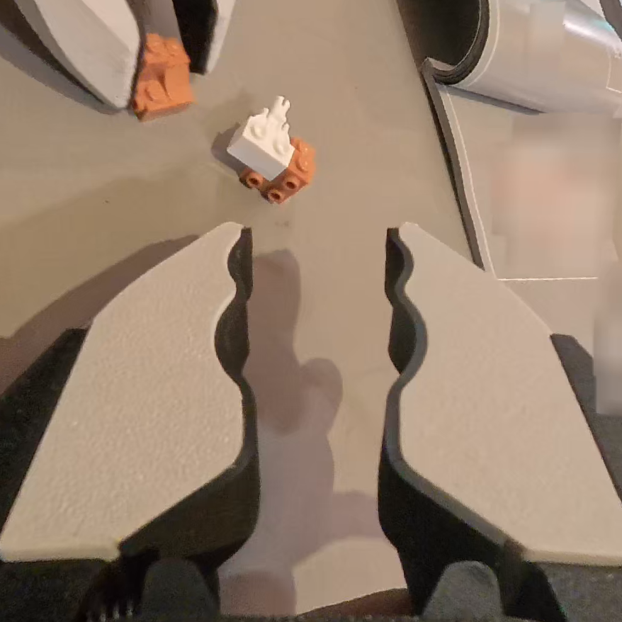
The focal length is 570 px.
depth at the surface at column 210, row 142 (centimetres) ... 17
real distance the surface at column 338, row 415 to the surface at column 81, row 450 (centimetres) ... 10
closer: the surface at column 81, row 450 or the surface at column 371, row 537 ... surface at column 81, row 450
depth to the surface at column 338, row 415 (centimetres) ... 17
